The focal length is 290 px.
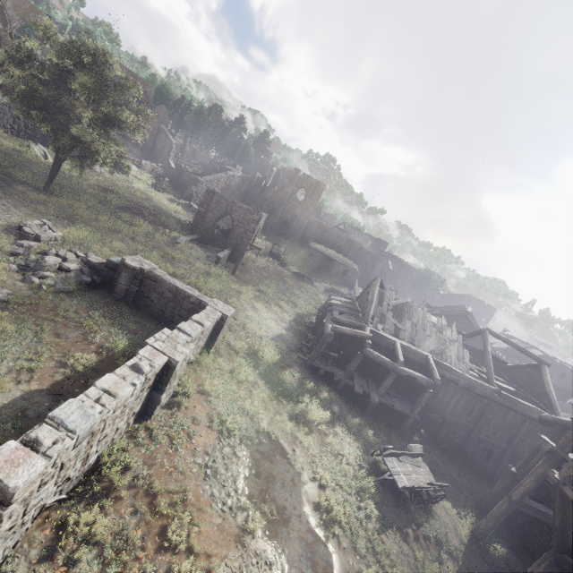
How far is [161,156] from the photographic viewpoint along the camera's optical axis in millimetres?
45250

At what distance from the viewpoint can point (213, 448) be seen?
10.1m

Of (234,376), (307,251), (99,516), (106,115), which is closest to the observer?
(99,516)

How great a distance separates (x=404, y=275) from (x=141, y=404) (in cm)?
7626

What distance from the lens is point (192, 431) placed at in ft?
33.1

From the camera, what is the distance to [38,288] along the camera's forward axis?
1191 centimetres

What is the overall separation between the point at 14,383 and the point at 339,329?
14.6 m

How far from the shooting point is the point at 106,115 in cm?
1844

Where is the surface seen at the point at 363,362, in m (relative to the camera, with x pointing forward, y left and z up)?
(19.77, -5.34, -5.22)

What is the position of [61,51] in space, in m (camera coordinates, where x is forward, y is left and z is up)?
(16.30, 12.81, 13.37)

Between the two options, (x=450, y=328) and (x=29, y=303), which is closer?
(x=29, y=303)

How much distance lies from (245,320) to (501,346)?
149 ft

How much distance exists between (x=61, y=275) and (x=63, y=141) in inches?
367

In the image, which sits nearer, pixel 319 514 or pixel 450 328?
pixel 319 514

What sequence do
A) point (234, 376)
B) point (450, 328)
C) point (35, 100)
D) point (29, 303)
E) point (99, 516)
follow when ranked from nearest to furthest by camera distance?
point (99, 516) < point (29, 303) < point (234, 376) < point (35, 100) < point (450, 328)

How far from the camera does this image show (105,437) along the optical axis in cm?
730

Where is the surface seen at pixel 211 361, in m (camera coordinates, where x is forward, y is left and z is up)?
(13.82, 3.61, -3.61)

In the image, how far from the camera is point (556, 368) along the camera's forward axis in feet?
129

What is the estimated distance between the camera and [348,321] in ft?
65.5

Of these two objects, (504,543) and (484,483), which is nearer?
(504,543)

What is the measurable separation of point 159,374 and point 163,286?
20.6ft

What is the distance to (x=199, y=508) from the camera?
8141 mm

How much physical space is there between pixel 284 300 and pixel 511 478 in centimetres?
1977
